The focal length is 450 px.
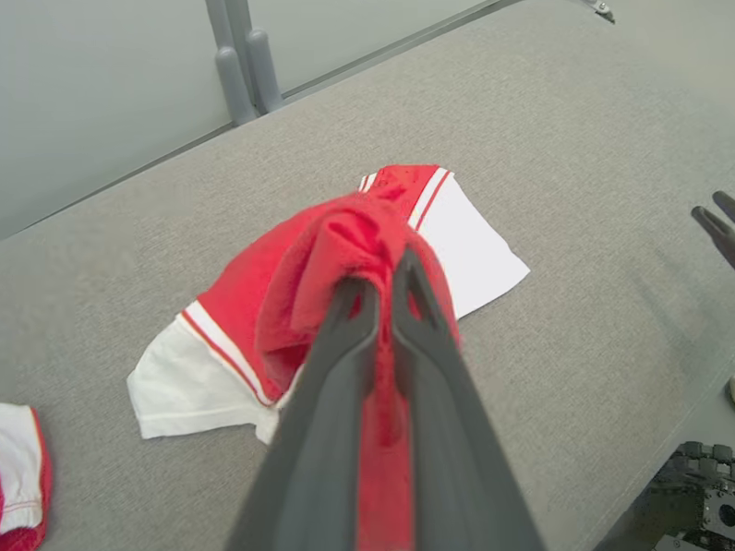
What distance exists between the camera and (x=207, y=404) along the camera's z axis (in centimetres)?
35.2

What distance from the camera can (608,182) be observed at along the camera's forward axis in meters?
0.484

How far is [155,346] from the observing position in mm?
361

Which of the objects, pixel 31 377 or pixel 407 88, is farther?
pixel 407 88

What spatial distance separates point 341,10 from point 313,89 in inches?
6.56

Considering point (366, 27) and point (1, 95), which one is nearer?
point (1, 95)

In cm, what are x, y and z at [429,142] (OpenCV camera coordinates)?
(6.9, -14.6, 48.4)

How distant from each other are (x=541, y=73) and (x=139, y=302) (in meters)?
0.532

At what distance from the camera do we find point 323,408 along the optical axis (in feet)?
0.232

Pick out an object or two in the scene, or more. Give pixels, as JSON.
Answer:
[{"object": "garment", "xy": [297, 307]}]

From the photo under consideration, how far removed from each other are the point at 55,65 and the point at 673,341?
2.586 feet

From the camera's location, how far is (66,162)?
2.235ft

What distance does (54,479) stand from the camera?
12.94 inches

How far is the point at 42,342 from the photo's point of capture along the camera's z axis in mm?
368

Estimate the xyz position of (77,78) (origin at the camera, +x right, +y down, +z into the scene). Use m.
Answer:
(-0.400, -0.271, 0.594)

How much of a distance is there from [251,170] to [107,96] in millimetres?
358

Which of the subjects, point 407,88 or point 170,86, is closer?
point 407,88

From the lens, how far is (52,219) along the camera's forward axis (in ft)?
1.405
